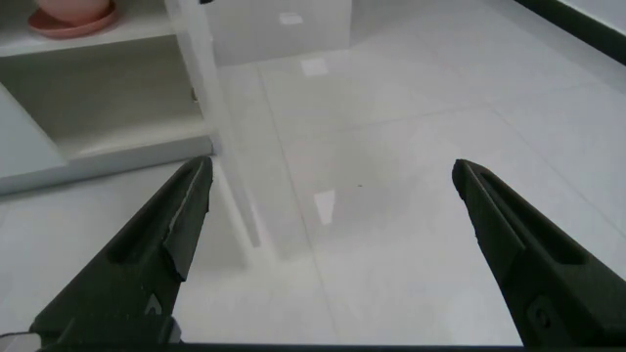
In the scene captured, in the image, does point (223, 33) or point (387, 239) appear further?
point (223, 33)

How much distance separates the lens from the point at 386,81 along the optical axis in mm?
1166

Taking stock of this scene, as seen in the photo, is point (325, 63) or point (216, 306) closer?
point (216, 306)

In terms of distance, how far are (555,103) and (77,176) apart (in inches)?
60.31

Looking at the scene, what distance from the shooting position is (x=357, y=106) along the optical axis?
1.081 meters

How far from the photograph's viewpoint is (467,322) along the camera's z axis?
653mm

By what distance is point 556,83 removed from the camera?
3.790 feet

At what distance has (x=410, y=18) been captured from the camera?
1.465m

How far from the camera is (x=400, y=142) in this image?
3.198ft

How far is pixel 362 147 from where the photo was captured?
964mm

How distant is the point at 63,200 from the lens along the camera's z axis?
84.9cm

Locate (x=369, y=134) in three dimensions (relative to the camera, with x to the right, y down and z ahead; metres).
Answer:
(0.180, -0.122, 0.997)

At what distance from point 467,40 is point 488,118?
1.625 feet

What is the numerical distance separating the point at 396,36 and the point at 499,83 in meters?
0.460

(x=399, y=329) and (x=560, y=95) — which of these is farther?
(x=560, y=95)

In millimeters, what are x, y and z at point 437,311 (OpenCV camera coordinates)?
(266, 291, 667)

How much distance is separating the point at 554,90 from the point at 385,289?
99.7 centimetres

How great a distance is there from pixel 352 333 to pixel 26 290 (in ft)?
2.388

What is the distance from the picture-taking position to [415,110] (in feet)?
3.505

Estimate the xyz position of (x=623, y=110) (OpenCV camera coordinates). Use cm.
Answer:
(104.8, -21.2, 106.2)

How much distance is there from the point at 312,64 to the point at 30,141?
90.3cm
